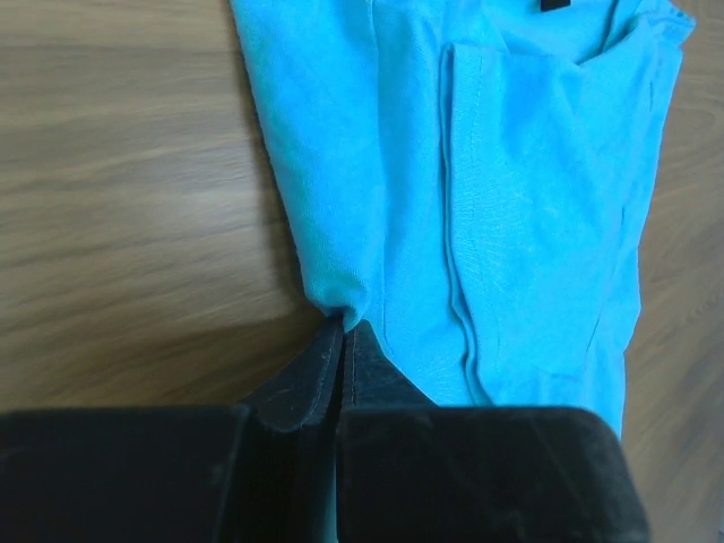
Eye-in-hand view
**Question:** Given pixel (398, 213) and pixel (3, 307), return the one closer to the camera.
a) pixel (398, 213)
b) pixel (3, 307)
**Answer:** b) pixel (3, 307)

**Question:** Measure pixel (398, 213) to pixel (641, 379), straight line.
a) 9.9 centimeters
b) 28.8 centimeters
c) 20.2 centimeters
d) 14.1 centimeters
**Answer:** b) 28.8 centimeters

**Question:** Estimate the distance from the camera to pixel (191, 77).
a) 17.9 centimeters
b) 11.1 centimeters
c) 6.9 centimeters
**Answer:** b) 11.1 centimeters

**Question:** is pixel (643, 205) further away than 40 centimeters from cam
a) No
b) Yes
**Answer:** a) No

**Question:** Give the depth of pixel (337, 29) relative to the camera.
a) 13.4 centimeters
b) 21.9 centimeters
**Answer:** a) 13.4 centimeters

